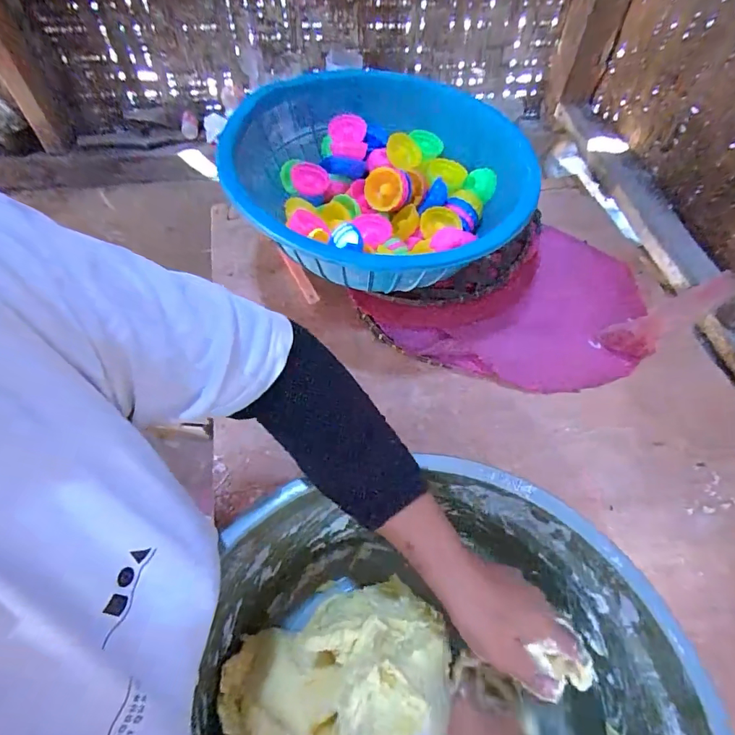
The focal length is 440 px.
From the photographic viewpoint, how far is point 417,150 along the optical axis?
735mm

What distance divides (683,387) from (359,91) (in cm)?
67.0

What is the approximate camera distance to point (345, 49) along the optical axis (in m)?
0.960

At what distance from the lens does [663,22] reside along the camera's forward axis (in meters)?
0.801

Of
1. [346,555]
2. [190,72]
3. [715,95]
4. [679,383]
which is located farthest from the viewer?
[190,72]

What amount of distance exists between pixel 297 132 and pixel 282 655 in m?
0.693

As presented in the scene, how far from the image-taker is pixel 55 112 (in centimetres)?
88.7

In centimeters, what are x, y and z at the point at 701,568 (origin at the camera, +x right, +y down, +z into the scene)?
(38.6, 23.2, 51.0)

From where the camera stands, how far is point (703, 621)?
0.487 meters

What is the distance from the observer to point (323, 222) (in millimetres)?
642

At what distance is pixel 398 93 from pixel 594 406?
56.5cm

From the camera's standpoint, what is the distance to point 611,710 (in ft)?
1.278

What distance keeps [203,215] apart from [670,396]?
983 mm

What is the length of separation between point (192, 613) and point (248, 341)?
0.553 feet

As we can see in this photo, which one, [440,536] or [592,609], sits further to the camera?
[592,609]

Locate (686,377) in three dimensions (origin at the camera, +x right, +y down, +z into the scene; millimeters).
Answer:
(456, 14, 631)

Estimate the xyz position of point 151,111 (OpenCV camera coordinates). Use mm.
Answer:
(-470, -558, 962)

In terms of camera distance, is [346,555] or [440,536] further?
[346,555]

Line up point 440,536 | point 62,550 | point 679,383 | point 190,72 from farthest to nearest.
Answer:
1. point 190,72
2. point 679,383
3. point 440,536
4. point 62,550

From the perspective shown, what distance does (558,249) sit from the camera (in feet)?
2.467

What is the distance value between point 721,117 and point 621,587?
32.15 inches

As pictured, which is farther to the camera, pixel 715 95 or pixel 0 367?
pixel 715 95

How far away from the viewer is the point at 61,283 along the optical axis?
21.1 cm
